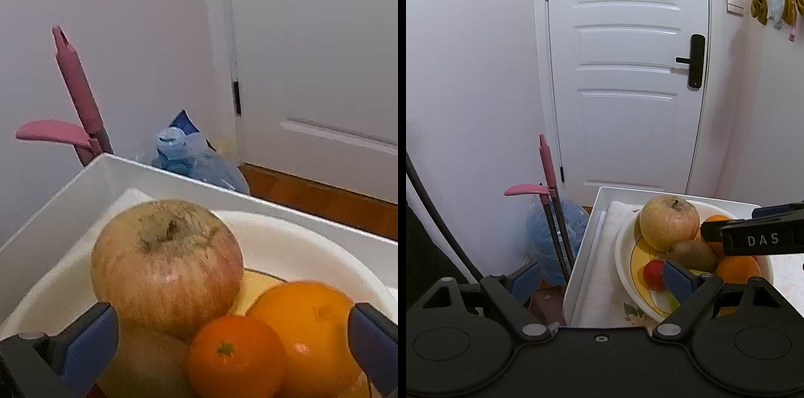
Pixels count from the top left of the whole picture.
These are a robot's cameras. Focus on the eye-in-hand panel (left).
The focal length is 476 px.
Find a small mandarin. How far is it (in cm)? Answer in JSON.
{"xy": [236, 361], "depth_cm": 15.8}
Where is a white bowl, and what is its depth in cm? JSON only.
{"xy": [325, 247], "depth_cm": 24.0}
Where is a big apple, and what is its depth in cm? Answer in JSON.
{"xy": [167, 275], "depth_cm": 19.7}
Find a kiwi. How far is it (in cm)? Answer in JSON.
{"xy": [153, 381], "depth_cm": 17.3}
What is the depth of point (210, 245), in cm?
20.9
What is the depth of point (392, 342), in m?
0.106
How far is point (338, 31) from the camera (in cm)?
107.6
